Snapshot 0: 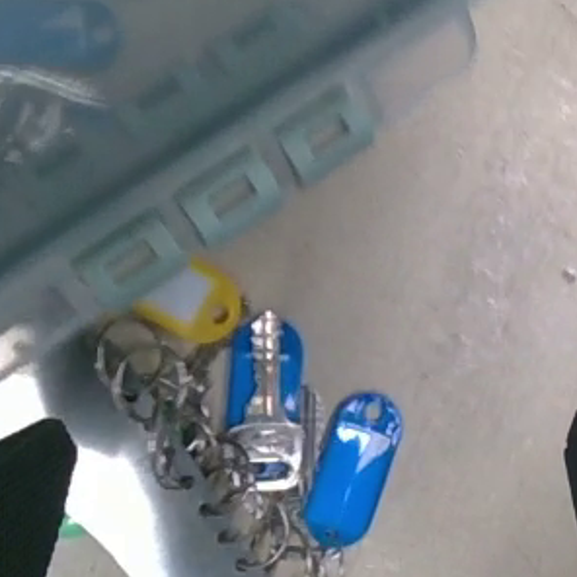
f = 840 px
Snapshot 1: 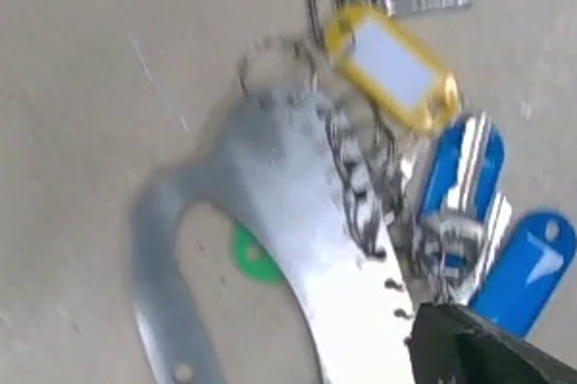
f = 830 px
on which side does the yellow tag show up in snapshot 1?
Right
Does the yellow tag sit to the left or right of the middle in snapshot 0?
Left
